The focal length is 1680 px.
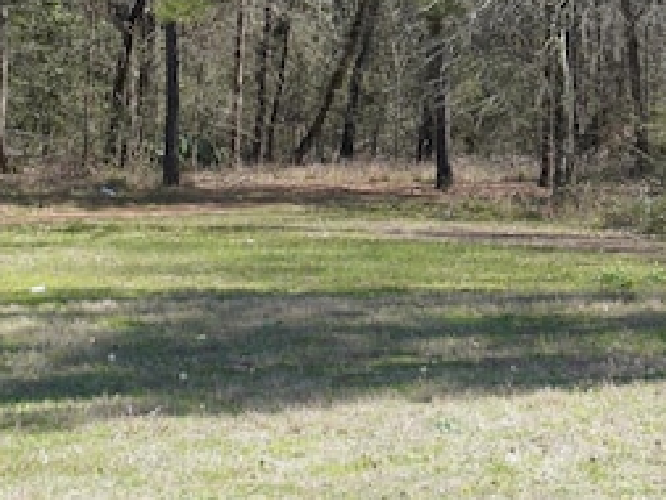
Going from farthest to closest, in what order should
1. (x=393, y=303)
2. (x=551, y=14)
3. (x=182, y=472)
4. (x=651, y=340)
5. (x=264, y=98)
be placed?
(x=264, y=98)
(x=551, y=14)
(x=393, y=303)
(x=651, y=340)
(x=182, y=472)

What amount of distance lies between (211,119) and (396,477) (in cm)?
3875

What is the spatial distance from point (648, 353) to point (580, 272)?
21.7 feet

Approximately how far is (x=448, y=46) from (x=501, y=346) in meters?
19.0

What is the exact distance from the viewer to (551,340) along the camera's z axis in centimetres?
1207

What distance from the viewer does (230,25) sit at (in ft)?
148

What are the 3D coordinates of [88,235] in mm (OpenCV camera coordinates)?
(-3462, -211, 24034)

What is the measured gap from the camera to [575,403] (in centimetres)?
924

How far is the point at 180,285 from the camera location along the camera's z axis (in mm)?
16640

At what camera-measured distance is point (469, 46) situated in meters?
31.2

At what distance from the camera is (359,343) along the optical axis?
476 inches

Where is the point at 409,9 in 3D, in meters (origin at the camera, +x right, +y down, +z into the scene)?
(1.82, -5.76, 39.94)

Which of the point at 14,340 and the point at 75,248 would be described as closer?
the point at 14,340

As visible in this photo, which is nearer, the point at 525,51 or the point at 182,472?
the point at 182,472

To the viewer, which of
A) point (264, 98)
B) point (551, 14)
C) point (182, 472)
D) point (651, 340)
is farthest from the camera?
point (264, 98)

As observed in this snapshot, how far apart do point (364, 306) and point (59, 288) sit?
3412 mm

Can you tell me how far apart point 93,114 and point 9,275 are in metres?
26.9

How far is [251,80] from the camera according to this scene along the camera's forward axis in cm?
4770

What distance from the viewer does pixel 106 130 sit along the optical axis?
44.0m

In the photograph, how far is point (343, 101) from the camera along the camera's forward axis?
49381 mm

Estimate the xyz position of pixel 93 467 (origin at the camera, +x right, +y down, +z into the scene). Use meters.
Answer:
(-1.10, 1.00, 7.84)

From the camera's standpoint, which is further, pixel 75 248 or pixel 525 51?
pixel 525 51

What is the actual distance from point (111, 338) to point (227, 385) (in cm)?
243
